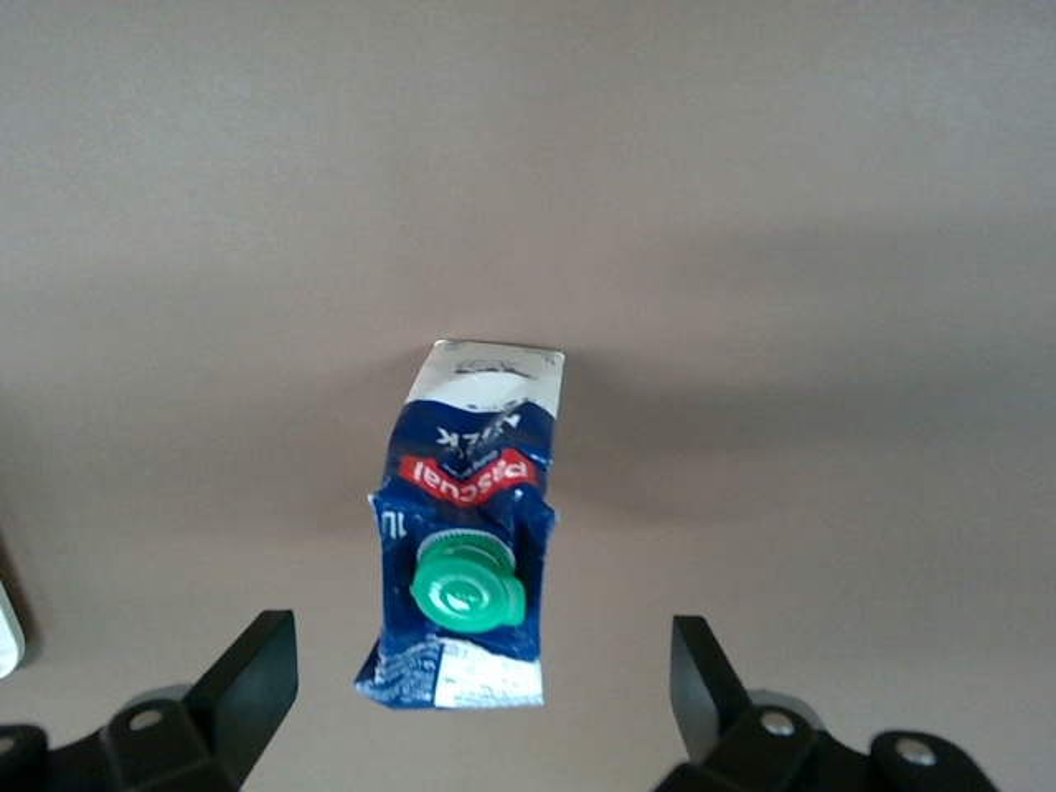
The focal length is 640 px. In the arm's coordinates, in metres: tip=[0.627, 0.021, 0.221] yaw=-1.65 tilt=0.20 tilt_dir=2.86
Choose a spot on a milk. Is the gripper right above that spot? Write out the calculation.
Milk: at (472, 545)
Going straight down, the gripper lands at: (497, 577)
Offset right in the picture: about -0.007 m
Offset up in the picture: about 0.005 m
Picture right, in the arm's axes = (cos(yaw), sin(yaw)) = (cos(-1.65), sin(-1.65)) = (-0.079, -0.997)
Picture up, in the arm's axes = (-sin(yaw), cos(yaw)) = (0.997, -0.079)
Move = offset right * picture right + offset up * picture up = -0.007 * (-0.079, -0.997) + 0.005 * (0.997, -0.079) = (0.006, 0.007) m
Target = tip + move = (0.627, 0.021) + (0.006, 0.007) = (0.633, 0.028) m
Distance to move = sqrt(0.006^2 + 0.007^2) = 0.009 m
Lined up (within 0.02 m)? 0.009 < 0.02, so yes
